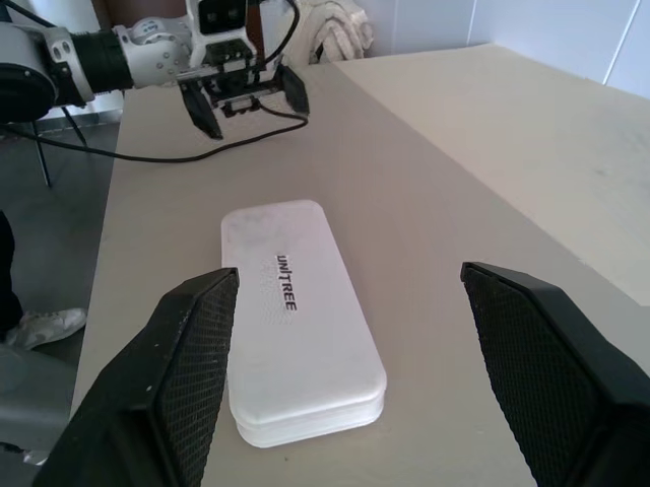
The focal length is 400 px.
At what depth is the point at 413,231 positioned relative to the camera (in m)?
0.36

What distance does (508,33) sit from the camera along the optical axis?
801mm

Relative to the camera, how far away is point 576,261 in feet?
1.07

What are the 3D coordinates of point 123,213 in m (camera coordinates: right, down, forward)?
(-0.191, -0.028, 0.386)

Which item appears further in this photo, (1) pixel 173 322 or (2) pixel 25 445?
(2) pixel 25 445

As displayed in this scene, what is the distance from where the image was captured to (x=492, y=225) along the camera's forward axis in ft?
1.20

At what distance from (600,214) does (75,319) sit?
1.35m

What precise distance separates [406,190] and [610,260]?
0.19m

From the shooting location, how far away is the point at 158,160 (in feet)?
1.50

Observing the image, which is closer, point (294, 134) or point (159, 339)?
point (159, 339)

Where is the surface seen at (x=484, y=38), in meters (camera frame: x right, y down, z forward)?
(0.351, -0.440, 0.853)

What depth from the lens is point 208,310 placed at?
7.9 cm

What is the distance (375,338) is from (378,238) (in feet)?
0.34

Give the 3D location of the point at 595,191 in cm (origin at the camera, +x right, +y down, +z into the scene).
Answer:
(28.1, -5.3, 40.8)

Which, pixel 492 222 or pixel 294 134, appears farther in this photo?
pixel 294 134

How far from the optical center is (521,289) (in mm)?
77

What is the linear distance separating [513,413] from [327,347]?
0.540 feet

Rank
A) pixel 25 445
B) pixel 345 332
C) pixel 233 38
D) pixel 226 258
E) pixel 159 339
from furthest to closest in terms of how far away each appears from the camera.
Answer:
pixel 25 445, pixel 233 38, pixel 226 258, pixel 345 332, pixel 159 339

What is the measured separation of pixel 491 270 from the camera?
3.56 inches

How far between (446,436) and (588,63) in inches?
28.11

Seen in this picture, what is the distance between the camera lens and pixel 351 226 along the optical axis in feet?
1.20

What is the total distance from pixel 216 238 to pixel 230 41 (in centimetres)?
17.3

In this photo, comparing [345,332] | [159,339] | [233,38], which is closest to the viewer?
[159,339]
